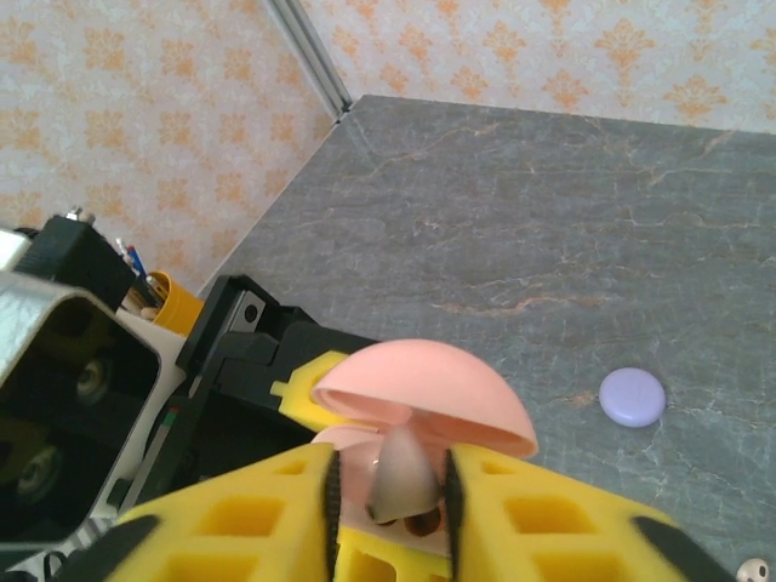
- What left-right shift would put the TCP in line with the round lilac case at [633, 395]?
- 0.195m right
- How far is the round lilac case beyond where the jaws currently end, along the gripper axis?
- approx. 0.236m
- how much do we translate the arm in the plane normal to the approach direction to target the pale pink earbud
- 0.001m right / 0.000m down
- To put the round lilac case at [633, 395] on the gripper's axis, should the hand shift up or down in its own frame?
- down
